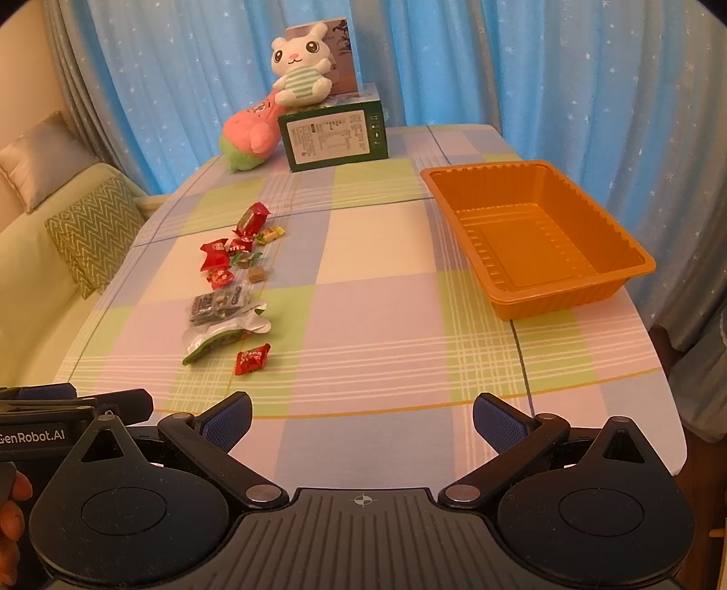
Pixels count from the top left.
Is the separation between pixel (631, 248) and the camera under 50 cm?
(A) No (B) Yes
(B)
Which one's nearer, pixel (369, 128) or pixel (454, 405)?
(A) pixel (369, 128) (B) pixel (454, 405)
(B)
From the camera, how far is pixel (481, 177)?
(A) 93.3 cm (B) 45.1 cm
(B)
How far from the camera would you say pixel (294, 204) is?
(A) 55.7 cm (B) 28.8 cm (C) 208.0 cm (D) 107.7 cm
(A)
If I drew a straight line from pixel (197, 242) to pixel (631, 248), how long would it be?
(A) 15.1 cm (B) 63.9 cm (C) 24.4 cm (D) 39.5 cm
(B)
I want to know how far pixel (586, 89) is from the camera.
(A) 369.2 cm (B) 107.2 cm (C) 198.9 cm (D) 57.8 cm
(D)
